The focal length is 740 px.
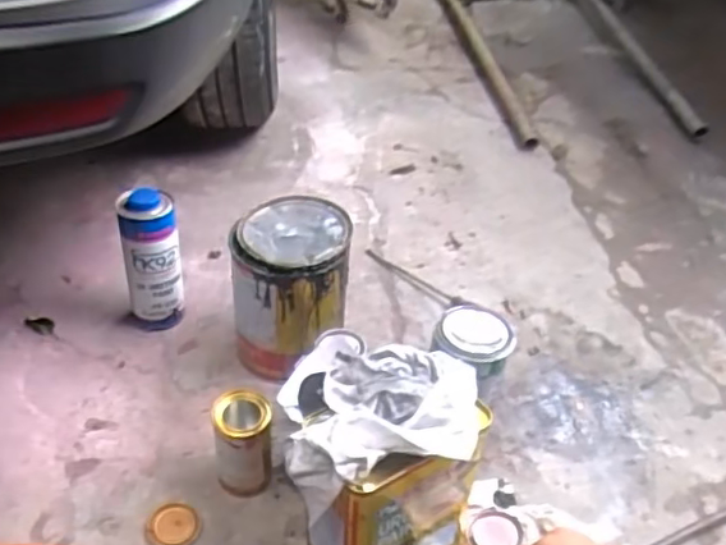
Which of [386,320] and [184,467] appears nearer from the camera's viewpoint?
[184,467]

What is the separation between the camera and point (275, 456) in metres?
0.943

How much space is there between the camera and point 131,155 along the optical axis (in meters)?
1.469

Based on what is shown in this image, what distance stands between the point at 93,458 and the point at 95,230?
0.532 meters

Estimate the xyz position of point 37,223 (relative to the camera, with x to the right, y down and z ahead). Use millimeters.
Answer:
(-598, -90, 1313)

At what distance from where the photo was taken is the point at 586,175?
1530mm

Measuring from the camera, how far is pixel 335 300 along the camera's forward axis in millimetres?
986

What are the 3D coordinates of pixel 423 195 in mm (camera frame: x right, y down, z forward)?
(108, -140, 1430)

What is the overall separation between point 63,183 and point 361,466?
38.18 inches

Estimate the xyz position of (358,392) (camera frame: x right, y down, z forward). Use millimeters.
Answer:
(-6, 115, 694)

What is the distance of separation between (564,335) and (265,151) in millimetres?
700

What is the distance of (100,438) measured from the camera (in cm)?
96.3

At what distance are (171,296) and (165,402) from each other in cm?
16.8

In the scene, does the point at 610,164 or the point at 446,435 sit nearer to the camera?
the point at 446,435

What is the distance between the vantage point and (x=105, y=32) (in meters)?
0.790

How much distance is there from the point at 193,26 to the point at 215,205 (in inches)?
20.48

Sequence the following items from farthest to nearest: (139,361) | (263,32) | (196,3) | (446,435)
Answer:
1. (263,32)
2. (139,361)
3. (196,3)
4. (446,435)

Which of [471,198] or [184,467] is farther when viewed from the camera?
[471,198]

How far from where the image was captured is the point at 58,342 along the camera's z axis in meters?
1.084

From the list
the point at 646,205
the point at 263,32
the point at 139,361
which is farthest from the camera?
the point at 646,205

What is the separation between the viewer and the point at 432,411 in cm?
66.6

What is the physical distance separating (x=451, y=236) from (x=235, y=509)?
0.661 m

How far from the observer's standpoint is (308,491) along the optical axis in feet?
2.138
